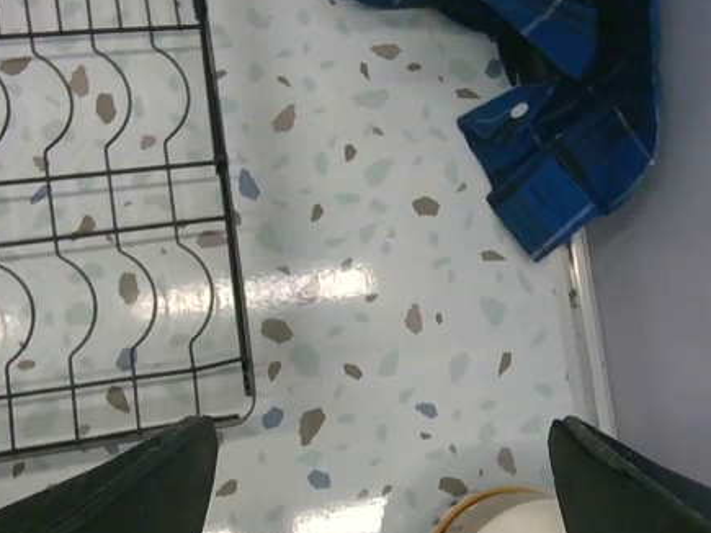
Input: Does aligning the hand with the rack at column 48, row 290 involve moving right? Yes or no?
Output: No.
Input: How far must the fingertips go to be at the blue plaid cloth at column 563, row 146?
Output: 34.5 centimetres.
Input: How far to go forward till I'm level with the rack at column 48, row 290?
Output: 20.2 centimetres.
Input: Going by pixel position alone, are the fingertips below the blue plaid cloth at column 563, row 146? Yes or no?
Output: Yes.
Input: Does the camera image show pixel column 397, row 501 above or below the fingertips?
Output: Below.
